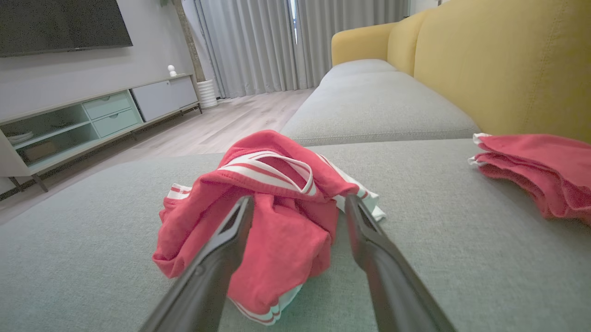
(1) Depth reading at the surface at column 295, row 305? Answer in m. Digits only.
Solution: 0.180
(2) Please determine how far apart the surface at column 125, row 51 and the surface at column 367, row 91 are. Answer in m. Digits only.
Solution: 2.781
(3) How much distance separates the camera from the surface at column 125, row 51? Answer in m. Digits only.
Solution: 2.360
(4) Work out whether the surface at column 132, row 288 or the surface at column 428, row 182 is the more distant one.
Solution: surface at column 428, row 182
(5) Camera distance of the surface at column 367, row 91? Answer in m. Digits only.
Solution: 0.870
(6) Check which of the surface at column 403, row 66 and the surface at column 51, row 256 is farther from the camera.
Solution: surface at column 403, row 66
